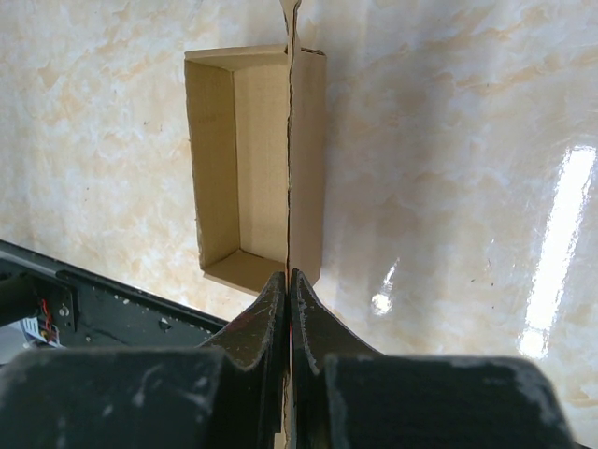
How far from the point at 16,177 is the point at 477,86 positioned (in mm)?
591

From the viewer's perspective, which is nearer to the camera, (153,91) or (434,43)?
(434,43)

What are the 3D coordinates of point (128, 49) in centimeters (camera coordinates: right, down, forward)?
(-17.8, -18.6, 37.8)

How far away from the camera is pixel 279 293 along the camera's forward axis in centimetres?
11.5

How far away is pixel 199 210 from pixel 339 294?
0.465ft

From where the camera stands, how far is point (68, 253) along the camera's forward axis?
0.498 meters

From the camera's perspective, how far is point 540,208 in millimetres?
245

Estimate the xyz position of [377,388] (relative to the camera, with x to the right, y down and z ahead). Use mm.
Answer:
(7, 14, 31)

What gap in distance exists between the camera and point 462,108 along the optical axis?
254mm

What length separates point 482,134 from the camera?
0.825ft

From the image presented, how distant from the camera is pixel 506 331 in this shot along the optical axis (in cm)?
27.0

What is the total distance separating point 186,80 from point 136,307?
298mm

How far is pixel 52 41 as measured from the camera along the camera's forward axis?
42.6 centimetres

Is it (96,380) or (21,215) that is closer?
(96,380)

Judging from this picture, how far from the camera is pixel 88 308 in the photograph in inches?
19.54

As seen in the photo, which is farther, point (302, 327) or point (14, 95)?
point (14, 95)

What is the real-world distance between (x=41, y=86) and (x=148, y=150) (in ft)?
0.632

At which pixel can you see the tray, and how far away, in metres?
[238, 159], 0.343 metres
